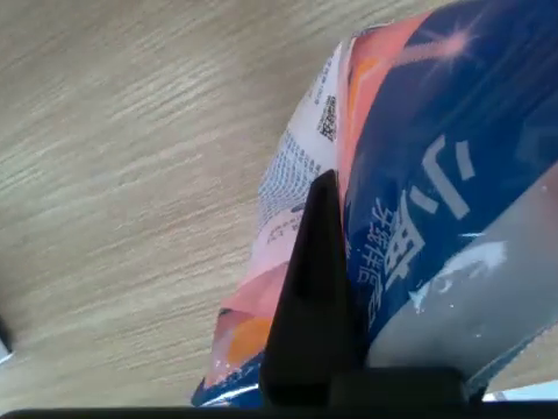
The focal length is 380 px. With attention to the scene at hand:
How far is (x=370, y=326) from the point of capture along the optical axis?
67 mm

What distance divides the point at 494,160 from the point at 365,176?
2.6 centimetres

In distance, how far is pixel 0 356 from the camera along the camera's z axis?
0.29m

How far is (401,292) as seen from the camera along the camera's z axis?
6.0 cm

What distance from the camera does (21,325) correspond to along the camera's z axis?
30.0 centimetres

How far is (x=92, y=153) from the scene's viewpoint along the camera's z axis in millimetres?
242

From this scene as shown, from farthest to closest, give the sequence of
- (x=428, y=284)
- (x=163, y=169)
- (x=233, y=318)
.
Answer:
(x=163, y=169) > (x=233, y=318) > (x=428, y=284)

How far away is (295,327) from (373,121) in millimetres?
42

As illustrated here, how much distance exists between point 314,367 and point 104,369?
27.8 cm

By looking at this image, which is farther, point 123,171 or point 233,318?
point 123,171

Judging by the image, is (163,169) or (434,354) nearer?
(434,354)

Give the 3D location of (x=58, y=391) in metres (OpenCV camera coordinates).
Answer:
(-0.171, 0.142, 0.311)

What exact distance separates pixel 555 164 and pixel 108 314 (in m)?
0.29

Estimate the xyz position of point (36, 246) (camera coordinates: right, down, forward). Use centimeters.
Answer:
(-16.5, 2.5, 27.5)

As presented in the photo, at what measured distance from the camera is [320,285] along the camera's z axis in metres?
0.08

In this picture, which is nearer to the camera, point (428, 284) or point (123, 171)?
point (428, 284)

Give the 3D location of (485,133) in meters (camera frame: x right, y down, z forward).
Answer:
(0.029, -0.011, 0.051)

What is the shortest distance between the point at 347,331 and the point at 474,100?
1.75 inches

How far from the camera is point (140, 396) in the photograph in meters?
0.29

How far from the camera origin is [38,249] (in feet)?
0.90

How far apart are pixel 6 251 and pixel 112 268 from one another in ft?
0.27

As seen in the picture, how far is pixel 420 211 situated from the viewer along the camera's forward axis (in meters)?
0.06

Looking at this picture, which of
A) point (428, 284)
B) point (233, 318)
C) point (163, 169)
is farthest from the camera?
point (163, 169)
